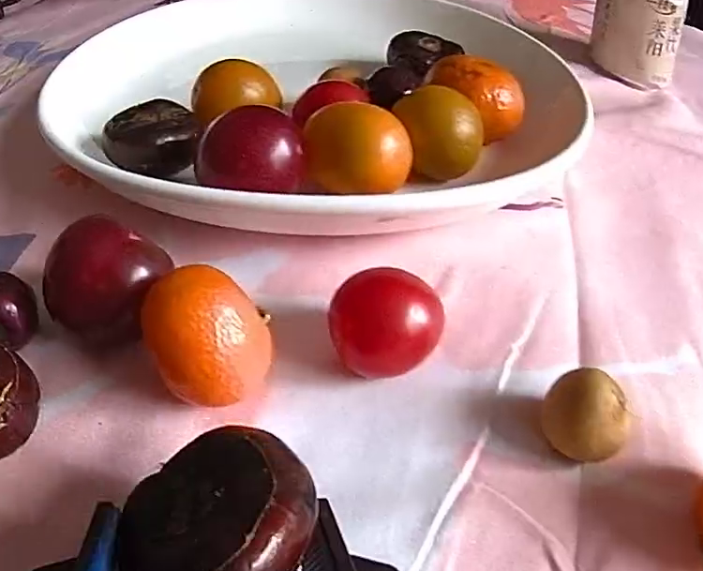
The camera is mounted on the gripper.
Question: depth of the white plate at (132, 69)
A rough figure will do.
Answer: 291mm.

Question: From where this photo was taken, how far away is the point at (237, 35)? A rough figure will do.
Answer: 330mm.

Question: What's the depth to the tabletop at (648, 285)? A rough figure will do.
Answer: 201mm.

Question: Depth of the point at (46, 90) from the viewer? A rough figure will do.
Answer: 229mm.

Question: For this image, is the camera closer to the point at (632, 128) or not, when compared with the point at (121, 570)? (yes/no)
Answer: No.

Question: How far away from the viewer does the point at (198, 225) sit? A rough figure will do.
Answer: 210mm.

